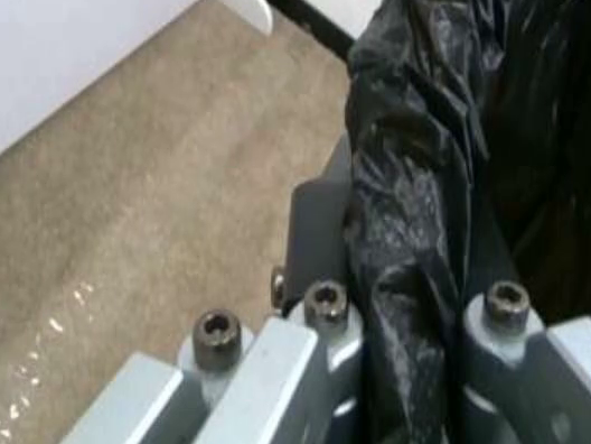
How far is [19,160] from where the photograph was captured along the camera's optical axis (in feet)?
2.30

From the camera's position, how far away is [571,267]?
20.0cm

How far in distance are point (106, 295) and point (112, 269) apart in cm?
3.0

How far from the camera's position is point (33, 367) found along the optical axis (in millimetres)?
576

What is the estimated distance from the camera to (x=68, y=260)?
0.66 m

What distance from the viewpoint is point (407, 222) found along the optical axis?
0.330 ft

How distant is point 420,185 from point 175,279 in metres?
0.63

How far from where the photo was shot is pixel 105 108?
0.82 m

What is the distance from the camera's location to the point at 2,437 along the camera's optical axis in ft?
1.74

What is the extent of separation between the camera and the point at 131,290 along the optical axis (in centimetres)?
67.3

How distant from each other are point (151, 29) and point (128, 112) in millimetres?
155

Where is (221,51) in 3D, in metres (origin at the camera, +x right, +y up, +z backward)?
(-0.141, 0.247, -1.041)

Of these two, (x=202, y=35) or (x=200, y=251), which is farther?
(x=202, y=35)

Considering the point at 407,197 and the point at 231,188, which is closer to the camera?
the point at 407,197

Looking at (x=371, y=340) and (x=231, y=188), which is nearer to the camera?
(x=371, y=340)

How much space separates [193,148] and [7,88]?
0.28 metres

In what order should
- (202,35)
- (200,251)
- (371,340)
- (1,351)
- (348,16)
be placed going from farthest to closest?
(348,16), (202,35), (200,251), (1,351), (371,340)

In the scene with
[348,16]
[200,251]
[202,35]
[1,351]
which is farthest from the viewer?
[348,16]

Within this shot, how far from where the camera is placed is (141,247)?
28.08 inches

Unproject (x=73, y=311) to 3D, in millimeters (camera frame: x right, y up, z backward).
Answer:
(-246, -73, -627)

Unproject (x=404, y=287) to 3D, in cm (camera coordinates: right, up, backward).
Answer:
(2.0, -0.9, -9.6)

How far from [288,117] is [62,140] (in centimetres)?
40.7

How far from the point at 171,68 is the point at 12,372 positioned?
1.625ft
